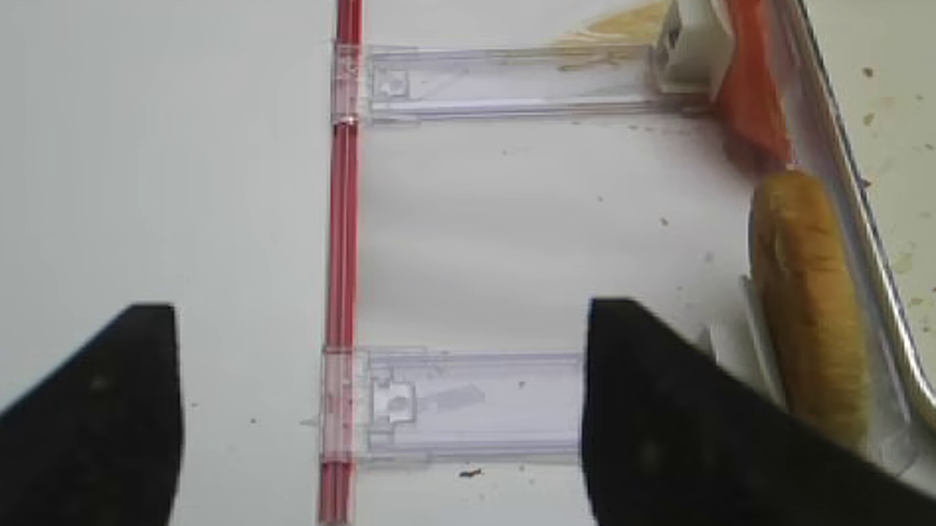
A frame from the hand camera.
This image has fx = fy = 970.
The tray located at (929,113) — how far ahead of the fingertips along the approach axis?
(A) 25.6 cm
(B) 48.0 cm
A
Please report the distance between the fingertips and the tomato slice located at (752,42).
(A) 27.4 cm
(B) 81.1 cm
(C) 47.2 cm
(D) 139.5 cm
A
Sideways distance, fingertips to the tray located at (929,113)?
(A) right: 21.8 cm
(B) left: 21.8 cm
A
